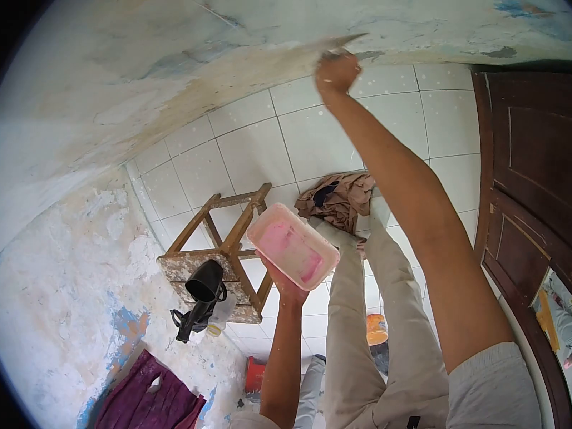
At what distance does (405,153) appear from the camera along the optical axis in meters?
0.235

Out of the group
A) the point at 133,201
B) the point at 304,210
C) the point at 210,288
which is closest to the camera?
the point at 210,288

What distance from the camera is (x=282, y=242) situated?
51.2 cm

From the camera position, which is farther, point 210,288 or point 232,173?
point 232,173

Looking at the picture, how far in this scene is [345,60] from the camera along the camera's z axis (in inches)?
11.48

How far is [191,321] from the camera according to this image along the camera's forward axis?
48.9 centimetres

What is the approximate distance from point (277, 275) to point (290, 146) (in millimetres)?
606

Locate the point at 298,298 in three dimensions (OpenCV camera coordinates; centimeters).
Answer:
(2.4, 18.2, 45.6)

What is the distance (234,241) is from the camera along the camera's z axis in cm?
62.7

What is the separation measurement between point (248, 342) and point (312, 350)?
580 mm

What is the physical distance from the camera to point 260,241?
0.516 m

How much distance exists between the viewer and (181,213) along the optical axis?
119.7cm

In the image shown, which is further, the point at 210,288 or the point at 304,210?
the point at 304,210

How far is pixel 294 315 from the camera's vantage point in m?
0.444

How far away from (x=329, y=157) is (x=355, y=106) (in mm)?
617

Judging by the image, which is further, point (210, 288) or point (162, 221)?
point (162, 221)

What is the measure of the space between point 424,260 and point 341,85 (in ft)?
0.919

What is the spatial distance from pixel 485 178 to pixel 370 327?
1.098m

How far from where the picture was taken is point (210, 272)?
532 mm

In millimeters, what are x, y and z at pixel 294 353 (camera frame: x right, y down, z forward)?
(11, 286, 388)

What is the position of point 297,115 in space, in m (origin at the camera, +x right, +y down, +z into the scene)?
(0.040, -0.403, 0.833)

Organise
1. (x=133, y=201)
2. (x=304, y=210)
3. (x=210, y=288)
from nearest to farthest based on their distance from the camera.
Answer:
(x=210, y=288) → (x=304, y=210) → (x=133, y=201)

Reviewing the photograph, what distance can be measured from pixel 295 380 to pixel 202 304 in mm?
314
